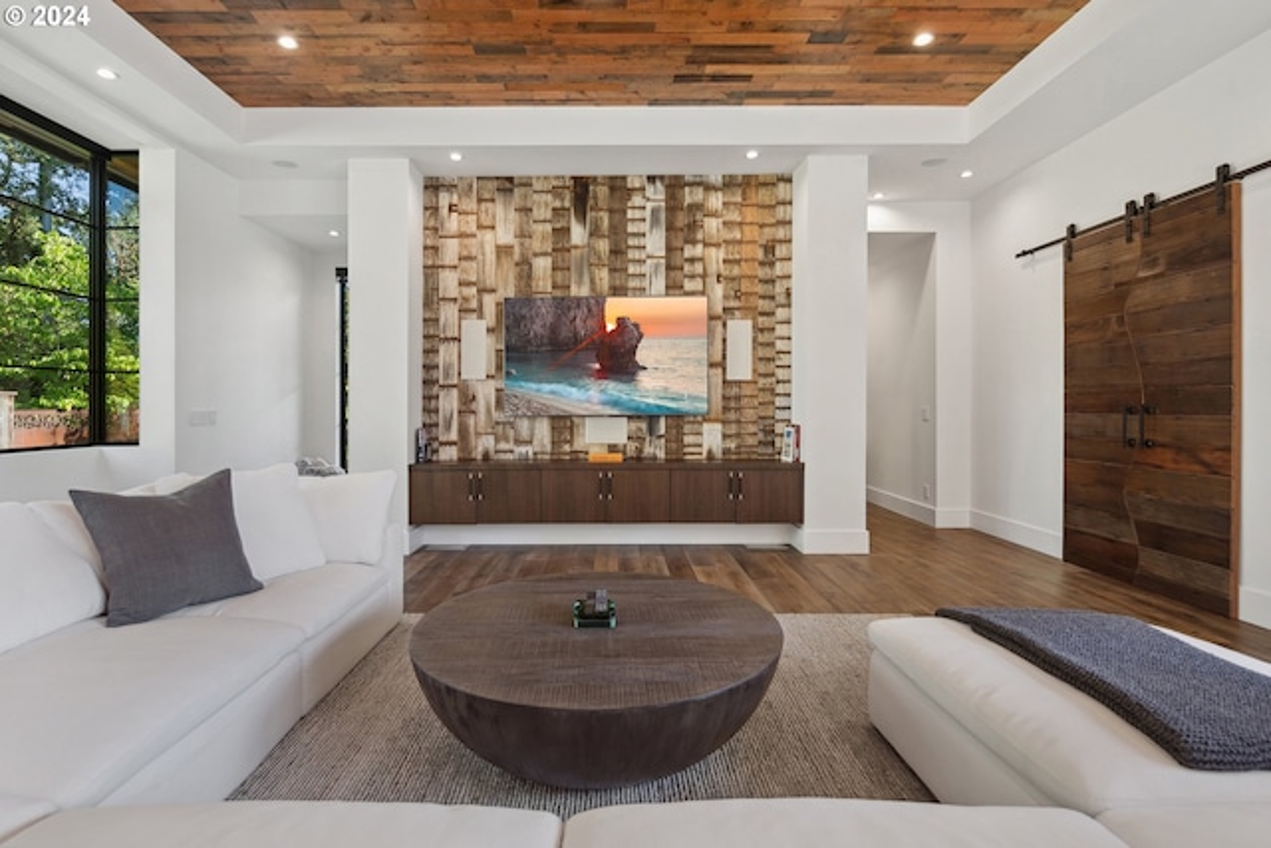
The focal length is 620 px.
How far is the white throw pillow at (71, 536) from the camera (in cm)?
197.5
